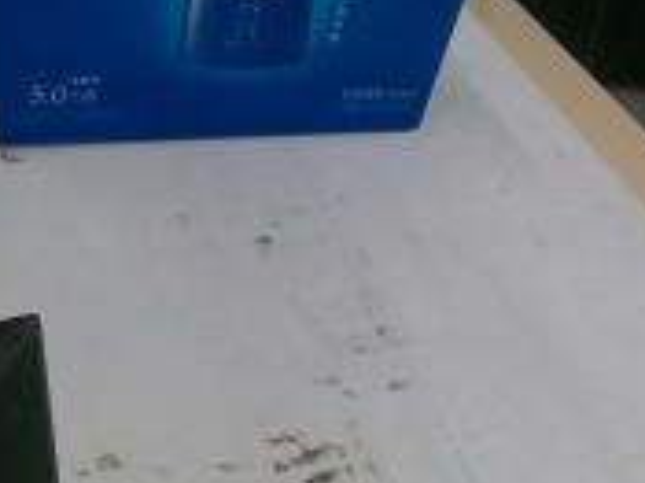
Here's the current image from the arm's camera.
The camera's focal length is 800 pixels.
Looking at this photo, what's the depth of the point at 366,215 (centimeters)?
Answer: Roughly 43 centimeters from the viewpoint.
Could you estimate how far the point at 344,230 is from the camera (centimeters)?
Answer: Roughly 42 centimeters from the viewpoint.
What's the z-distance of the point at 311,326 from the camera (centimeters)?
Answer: I'd estimate 36 centimeters.
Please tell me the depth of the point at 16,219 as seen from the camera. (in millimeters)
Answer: Its depth is about 379 millimeters.
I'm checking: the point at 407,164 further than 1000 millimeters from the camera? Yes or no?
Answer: No.
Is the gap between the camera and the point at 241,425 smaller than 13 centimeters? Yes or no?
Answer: No.
